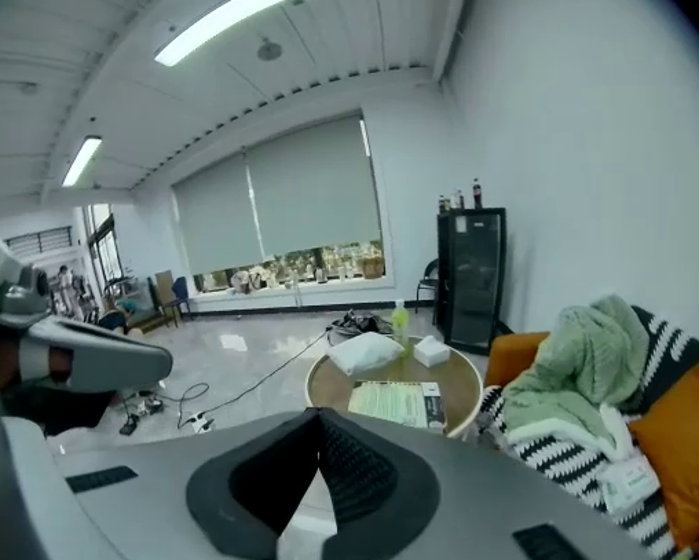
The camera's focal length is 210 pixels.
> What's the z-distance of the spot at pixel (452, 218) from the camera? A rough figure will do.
57 in, roughly.
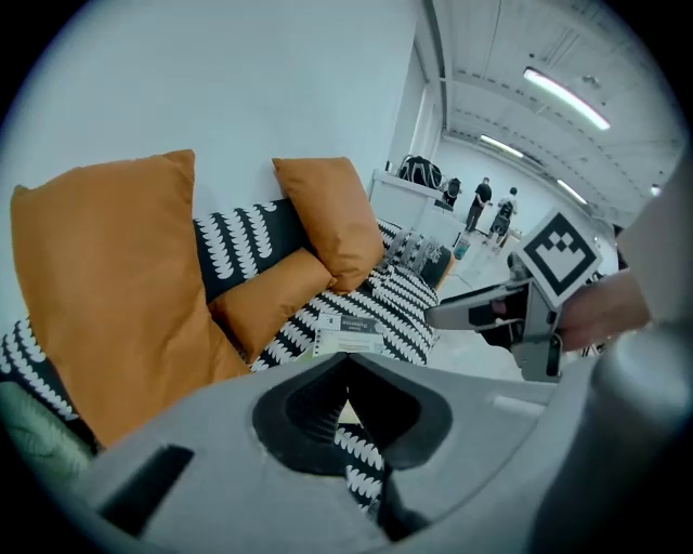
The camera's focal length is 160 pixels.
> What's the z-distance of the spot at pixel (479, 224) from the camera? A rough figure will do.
168 in, roughly.
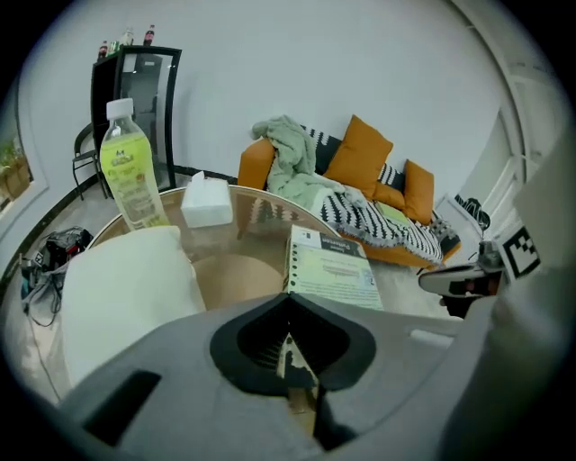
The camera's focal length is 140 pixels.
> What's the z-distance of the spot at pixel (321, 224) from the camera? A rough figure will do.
15 in, roughly.
